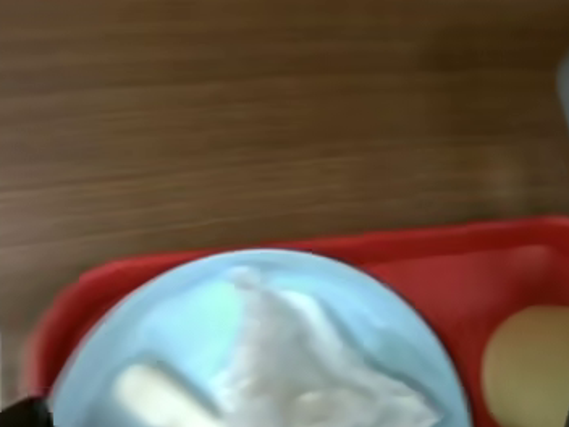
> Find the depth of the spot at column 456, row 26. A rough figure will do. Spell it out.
thirty centimetres
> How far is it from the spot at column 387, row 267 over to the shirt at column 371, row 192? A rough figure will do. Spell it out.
shirt not found
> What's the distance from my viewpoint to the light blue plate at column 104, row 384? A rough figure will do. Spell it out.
twenty-two centimetres
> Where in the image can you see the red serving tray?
column 555, row 254
